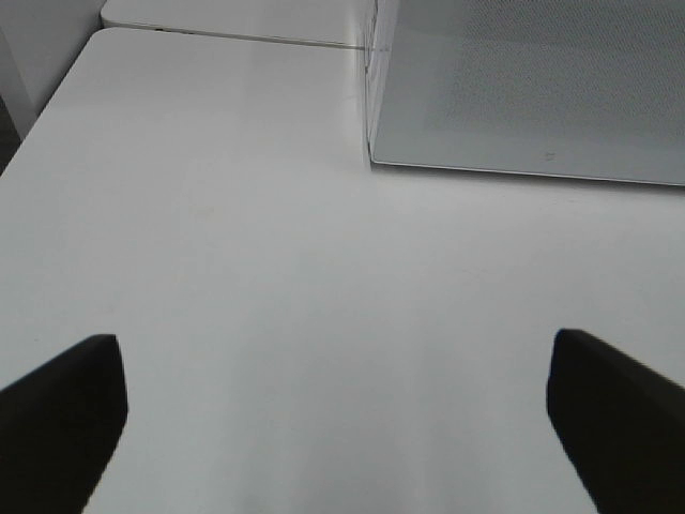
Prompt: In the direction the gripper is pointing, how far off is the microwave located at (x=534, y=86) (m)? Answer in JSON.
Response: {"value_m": 0.377}

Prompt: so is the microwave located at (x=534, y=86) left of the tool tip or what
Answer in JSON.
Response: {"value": false}

